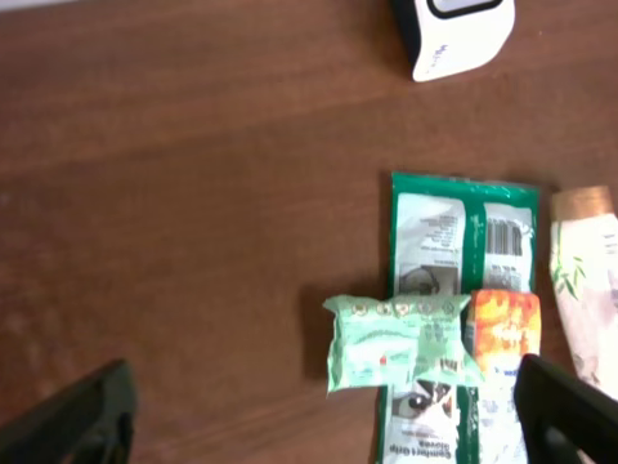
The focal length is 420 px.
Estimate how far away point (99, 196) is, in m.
0.361
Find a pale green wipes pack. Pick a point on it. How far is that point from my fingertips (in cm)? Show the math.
Where the fingertips would meet: at (323, 380), depth ≈ 9.5 cm
Pale green wipes pack: at (395, 343), depth ≈ 33.2 cm
Forward = object depth - fingertip depth = 33.2 - 9.5 = 23.7 cm
Right of the fingertips ≈ 5.5 cm
Down from the fingertips ≈ 5.4 cm
Total distance = √(forward² + right² + down²) = √(23.7² + 5.5² + 5.4²) = 24.9 cm
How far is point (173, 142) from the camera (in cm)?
37.4
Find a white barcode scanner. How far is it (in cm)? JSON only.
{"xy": [456, 31], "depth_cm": 35.2}
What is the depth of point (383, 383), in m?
0.339
